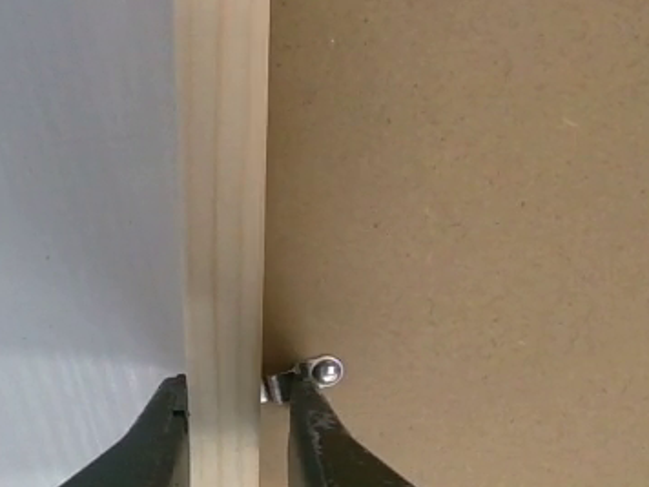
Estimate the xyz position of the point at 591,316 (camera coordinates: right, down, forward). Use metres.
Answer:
(0.052, 0.015, 0.147)

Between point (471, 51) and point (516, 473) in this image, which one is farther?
point (516, 473)

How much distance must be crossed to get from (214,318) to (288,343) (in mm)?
18

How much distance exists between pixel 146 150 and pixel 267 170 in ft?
0.070

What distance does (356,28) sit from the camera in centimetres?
11.8

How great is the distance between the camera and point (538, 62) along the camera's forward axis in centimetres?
12.4

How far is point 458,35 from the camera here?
12.1cm

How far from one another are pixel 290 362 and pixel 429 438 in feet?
0.120

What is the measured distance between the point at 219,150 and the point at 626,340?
0.090m

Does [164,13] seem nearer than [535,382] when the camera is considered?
Yes

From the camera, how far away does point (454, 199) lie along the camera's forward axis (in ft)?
0.436

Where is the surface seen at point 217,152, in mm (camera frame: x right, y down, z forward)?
(-18, -15, 121)

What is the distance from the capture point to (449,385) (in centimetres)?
15.1

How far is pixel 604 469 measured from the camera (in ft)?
0.546

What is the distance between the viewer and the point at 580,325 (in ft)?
0.485

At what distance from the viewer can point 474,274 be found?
0.459ft

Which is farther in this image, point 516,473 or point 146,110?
point 516,473
